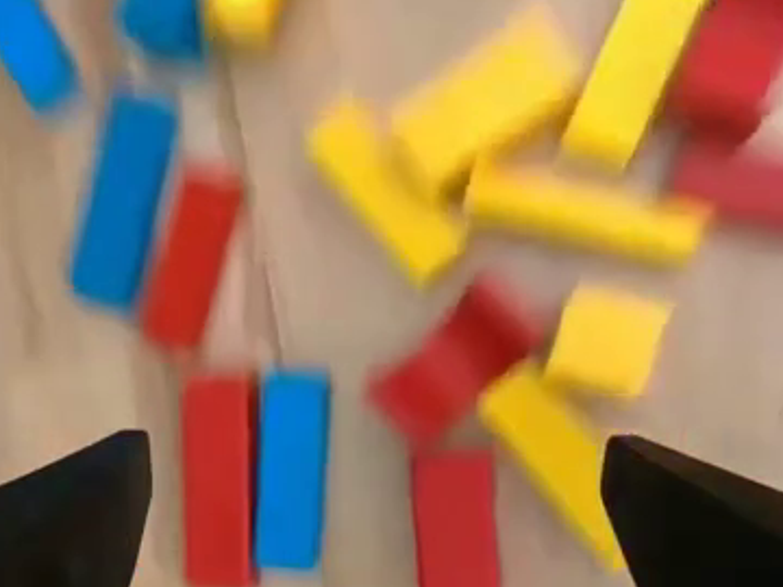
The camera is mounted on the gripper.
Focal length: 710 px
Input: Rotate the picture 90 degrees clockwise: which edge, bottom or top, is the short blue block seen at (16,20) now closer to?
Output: top
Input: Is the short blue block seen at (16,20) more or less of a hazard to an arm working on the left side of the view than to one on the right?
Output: more
